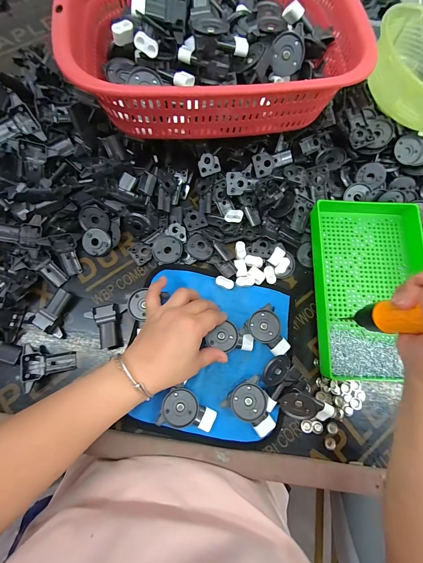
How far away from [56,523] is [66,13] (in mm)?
489

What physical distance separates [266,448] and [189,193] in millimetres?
378

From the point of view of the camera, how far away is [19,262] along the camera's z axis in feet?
1.180

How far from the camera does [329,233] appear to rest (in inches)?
15.68

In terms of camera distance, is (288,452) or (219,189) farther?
(219,189)

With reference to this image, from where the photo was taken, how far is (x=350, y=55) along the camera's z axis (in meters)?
0.319

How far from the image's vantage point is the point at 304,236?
412 millimetres

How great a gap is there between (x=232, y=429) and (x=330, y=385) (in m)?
0.142

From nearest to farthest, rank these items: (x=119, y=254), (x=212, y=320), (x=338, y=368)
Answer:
1. (x=212, y=320)
2. (x=338, y=368)
3. (x=119, y=254)

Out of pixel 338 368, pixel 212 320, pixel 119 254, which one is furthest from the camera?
pixel 119 254

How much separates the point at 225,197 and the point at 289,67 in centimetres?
18.2

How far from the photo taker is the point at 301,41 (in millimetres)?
332

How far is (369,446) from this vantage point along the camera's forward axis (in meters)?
0.337

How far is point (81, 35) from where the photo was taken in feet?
0.988

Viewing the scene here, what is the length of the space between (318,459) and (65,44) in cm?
54.0

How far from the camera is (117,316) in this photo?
14.24 inches

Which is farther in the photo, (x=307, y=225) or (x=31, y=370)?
(x=307, y=225)

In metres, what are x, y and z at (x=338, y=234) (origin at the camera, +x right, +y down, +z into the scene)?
(0.190, -0.070, 0.399)

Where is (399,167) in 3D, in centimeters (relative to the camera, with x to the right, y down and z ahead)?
(29.0, -17.6, 41.1)

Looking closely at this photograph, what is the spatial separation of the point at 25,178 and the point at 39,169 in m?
0.022

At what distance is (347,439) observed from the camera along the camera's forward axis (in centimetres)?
34.0

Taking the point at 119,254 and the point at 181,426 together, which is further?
the point at 119,254

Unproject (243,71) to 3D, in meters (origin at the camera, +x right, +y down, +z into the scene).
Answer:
(0.040, -0.263, 0.334)
